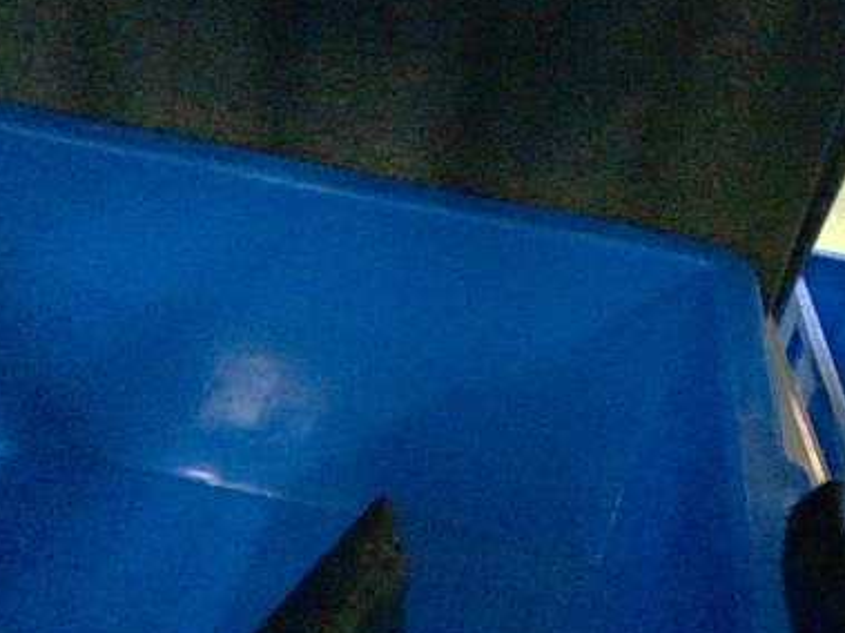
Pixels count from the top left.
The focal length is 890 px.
Are the gripper fingertips closer than 83 cm to the container near 230,504?
A) No
B) Yes
B
